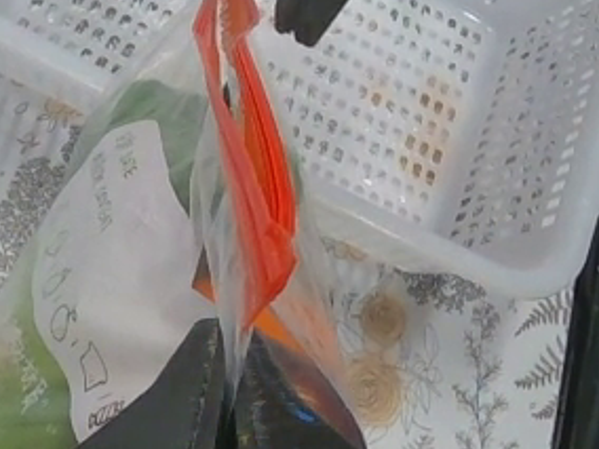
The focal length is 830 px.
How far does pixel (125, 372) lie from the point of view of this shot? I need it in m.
0.17 m

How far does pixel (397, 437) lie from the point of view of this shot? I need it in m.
0.44 m

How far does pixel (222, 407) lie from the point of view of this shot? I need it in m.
0.11 m

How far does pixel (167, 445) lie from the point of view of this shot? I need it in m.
0.09 m

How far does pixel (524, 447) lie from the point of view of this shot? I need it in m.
0.47 m

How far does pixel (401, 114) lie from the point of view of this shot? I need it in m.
0.52 m

